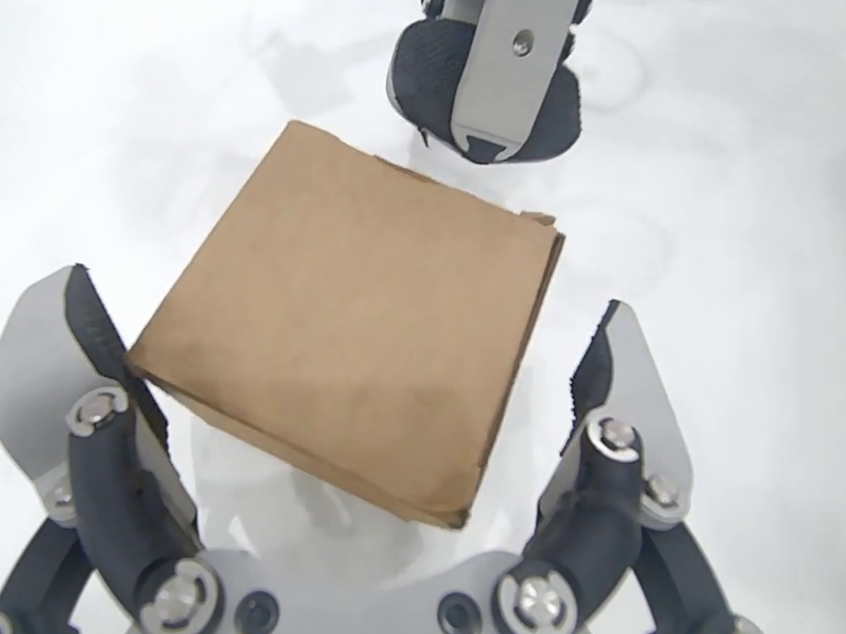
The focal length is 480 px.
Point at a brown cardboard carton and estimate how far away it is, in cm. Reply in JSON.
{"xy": [329, 348], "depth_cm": 9.7}
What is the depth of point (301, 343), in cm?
9.8
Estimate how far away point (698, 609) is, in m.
0.067
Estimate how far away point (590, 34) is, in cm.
28.0
